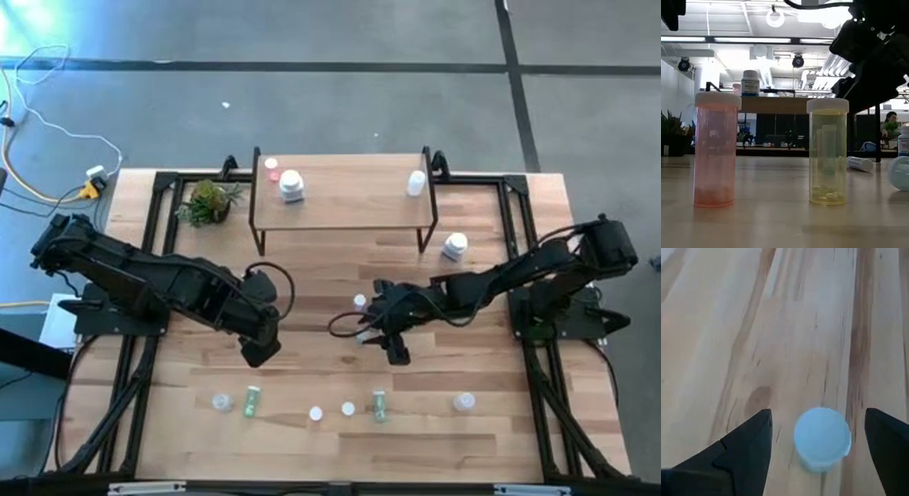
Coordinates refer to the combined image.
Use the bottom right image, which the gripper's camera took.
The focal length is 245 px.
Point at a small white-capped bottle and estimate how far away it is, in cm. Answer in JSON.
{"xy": [821, 438], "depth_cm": 11.3}
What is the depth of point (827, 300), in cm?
23.4
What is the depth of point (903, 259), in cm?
25.9
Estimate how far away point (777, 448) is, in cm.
17.1
